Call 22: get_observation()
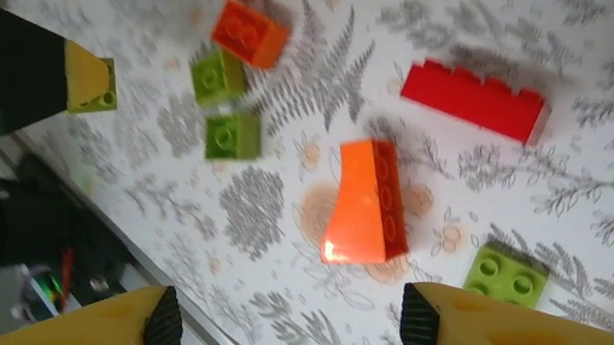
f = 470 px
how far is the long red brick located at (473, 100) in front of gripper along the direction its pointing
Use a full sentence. The approach-axis offset between the TCP and the long red brick located at (473, 100) is 13.2cm.
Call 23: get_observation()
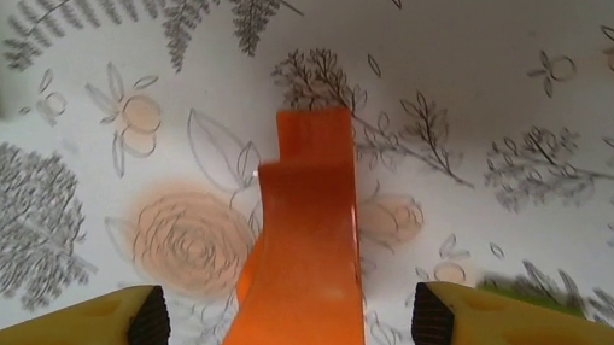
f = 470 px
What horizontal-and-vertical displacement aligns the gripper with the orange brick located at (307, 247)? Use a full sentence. Lining up the fingers on the orange brick located at (307, 247) means moving them 0.3cm right and 0.7cm up.
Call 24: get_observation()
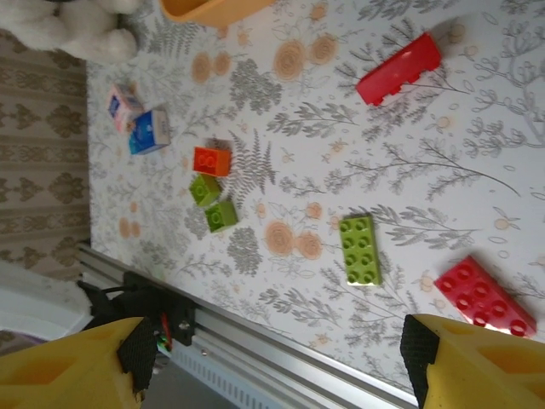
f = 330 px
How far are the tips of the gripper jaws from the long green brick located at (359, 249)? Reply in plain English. Distance from the fingertips to the long green brick located at (359, 249): 22.8cm.
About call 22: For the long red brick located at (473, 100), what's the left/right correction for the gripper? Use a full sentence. For the fingers to line up with the long red brick located at (473, 100), the hand should shift 8.7cm right.
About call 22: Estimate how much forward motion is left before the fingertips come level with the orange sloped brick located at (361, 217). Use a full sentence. Counting only the direction the gripper points, the orange sloped brick located at (361, 217) is ahead of the jaw tips by 13.2cm.
